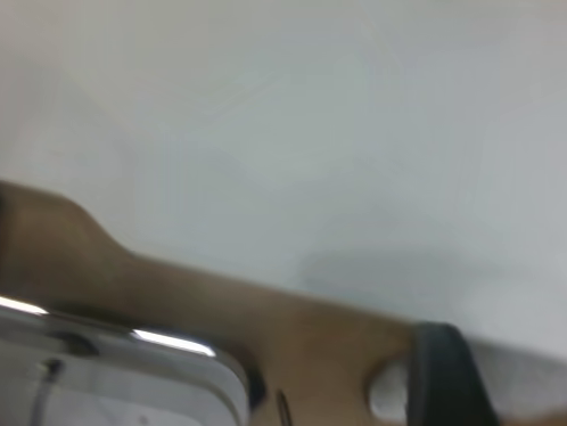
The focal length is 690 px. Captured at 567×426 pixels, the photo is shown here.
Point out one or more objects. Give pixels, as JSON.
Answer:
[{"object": "silver box", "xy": [89, 402]}]

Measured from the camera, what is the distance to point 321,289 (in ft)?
1.407

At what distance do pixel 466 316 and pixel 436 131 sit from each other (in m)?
0.116

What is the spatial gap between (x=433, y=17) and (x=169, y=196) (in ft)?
0.665

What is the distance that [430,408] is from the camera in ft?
0.316

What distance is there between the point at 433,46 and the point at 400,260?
13.8 centimetres

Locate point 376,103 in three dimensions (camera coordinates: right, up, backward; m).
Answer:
(0.059, 0.070, -0.438)

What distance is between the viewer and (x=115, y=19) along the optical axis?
1.445ft

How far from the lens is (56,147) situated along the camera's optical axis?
433 millimetres

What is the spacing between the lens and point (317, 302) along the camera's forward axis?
0.429 m

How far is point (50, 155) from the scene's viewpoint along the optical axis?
0.433 m

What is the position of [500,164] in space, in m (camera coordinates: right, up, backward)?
(0.136, 0.030, -0.437)

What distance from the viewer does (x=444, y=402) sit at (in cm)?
9.7

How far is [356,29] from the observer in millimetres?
442

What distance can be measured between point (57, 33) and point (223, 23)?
0.106 m
